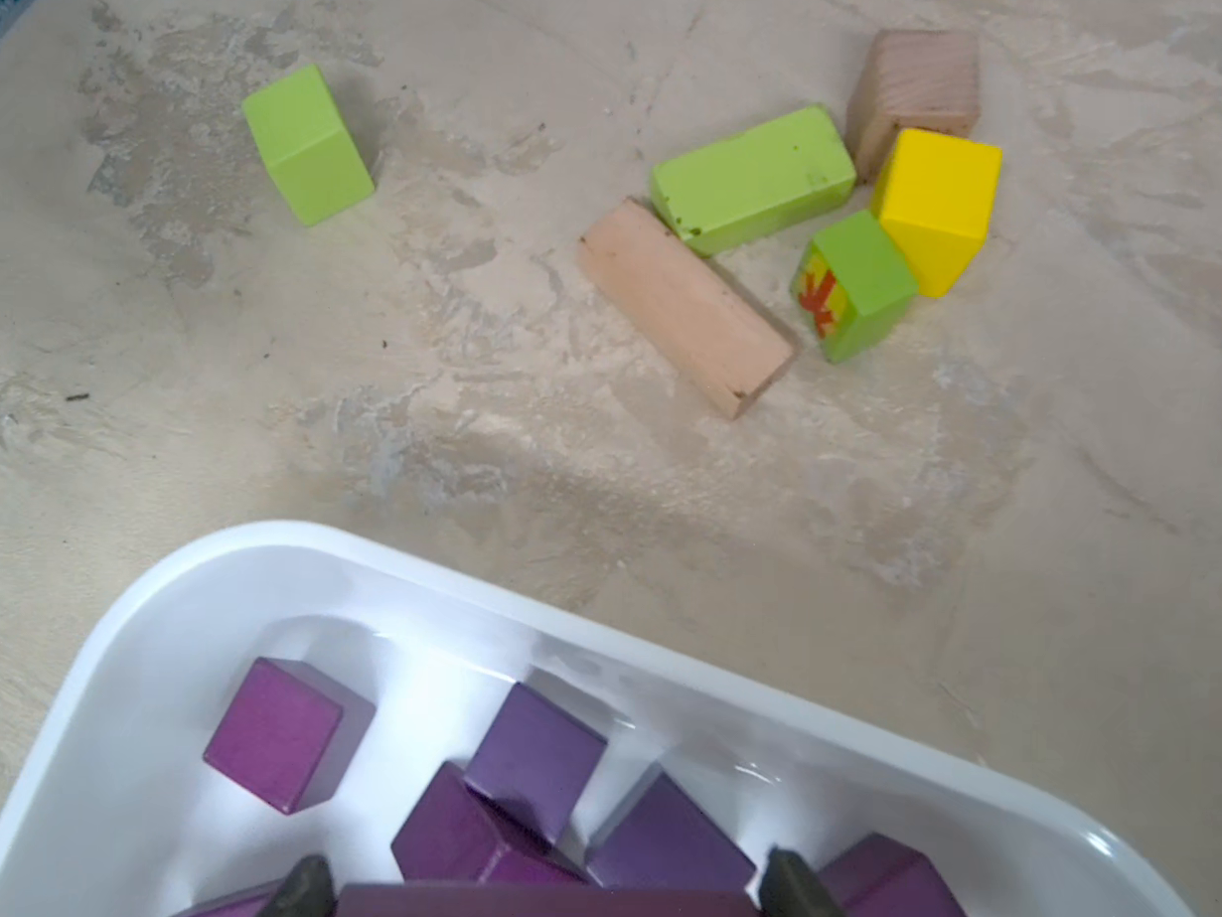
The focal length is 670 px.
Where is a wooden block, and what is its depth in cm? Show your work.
Position in the image: (710, 335)
Endpoints: (599, 221), (765, 388)
Size in pixels = sqrt((765 - 599)^2 + (388 - 221)^2) = 235 px
Real size: about 7.5 cm
Depth = focal length * real size / size in pixels = 670 * 7.5 / 235 = 21.4 cm
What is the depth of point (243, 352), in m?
0.24
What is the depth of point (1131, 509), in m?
0.20
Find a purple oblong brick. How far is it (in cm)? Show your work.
Position in the image: (538, 752)
Endpoints: (485, 735), (582, 789)
Size in pixels = sqrt((582 - 485)^2 + (789 - 735)^2) = 111 px
Real size: about 3.0 cm
Depth = focal length * real size / size in pixels = 670 * 3.0 / 111 = 18.1 cm
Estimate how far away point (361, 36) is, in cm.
26.9
